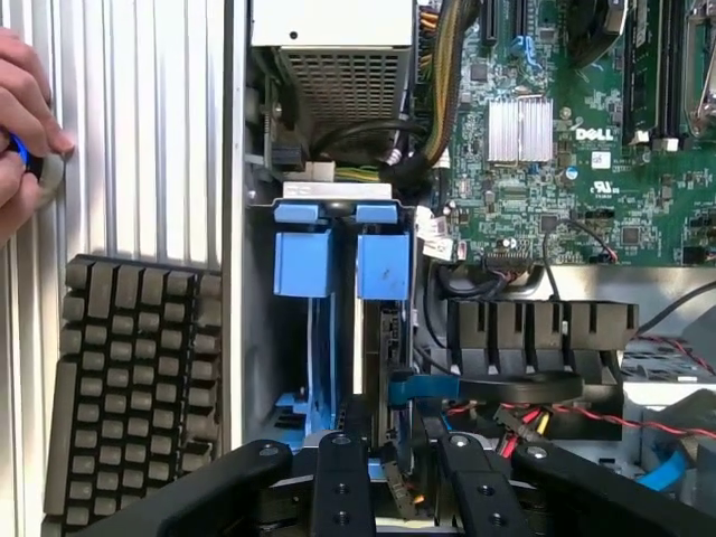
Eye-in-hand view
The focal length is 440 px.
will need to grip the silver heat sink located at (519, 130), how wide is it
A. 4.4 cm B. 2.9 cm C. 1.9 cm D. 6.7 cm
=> A. 4.4 cm
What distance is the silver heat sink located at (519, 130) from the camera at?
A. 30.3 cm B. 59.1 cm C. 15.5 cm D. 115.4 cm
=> A. 30.3 cm
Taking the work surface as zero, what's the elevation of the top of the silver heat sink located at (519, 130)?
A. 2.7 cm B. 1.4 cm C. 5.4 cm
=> A. 2.7 cm
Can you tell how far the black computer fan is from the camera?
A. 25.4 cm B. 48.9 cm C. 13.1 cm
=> A. 25.4 cm
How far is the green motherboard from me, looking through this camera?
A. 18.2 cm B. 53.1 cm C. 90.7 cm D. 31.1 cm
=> D. 31.1 cm
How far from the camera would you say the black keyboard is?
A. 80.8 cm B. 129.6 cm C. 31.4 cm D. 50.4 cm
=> C. 31.4 cm
